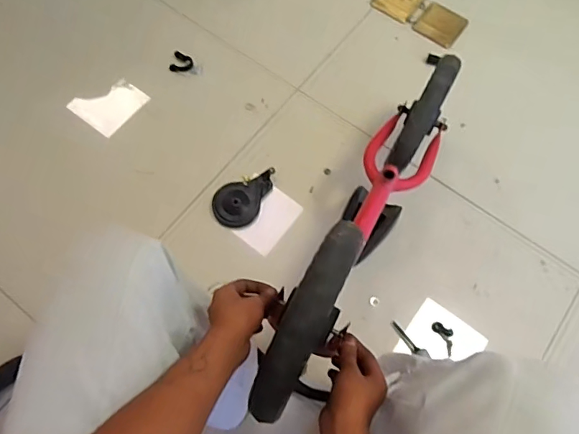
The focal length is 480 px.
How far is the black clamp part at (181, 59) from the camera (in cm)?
120.9
